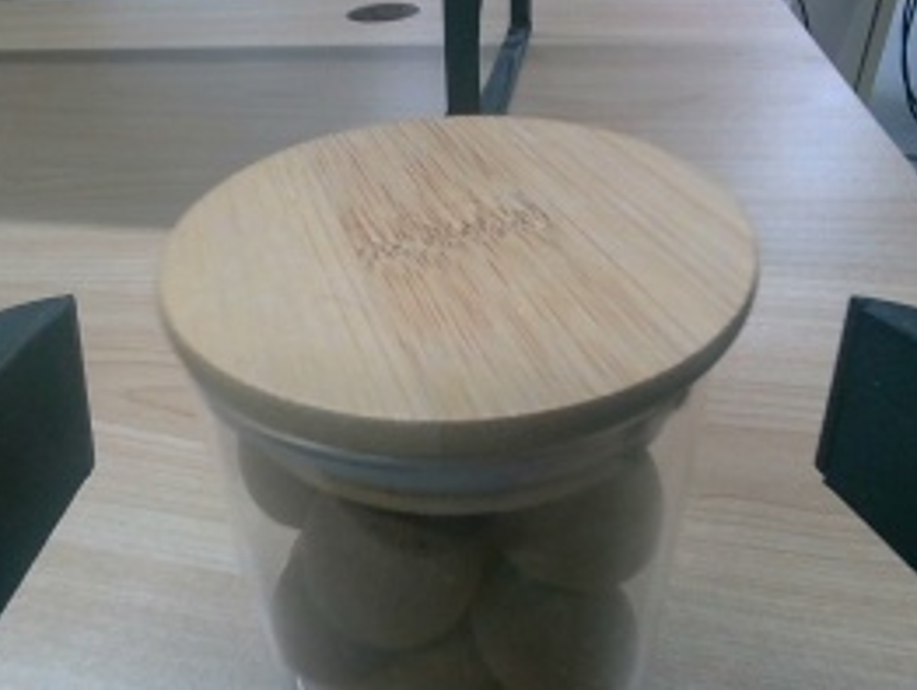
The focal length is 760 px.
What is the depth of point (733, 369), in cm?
19.3
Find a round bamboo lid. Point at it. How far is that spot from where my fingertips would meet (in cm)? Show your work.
Where the fingertips would meet: at (444, 313), depth: about 11.2 cm
Round bamboo lid: at (453, 285), depth: about 8.2 cm
Forward = object depth - fingertip depth = 8.2 - 11.2 = -3.0 cm
Right of the fingertips: about -0.1 cm
Down from the fingertips: about -0.5 cm
Total distance = sqrt(forward^2 + right^2 + down^2) = sqrt((-3.0)^2 + (-0.1)^2 + (-0.5)^2) = 3.0 cm
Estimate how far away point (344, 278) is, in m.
0.08
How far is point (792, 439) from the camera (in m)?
0.17
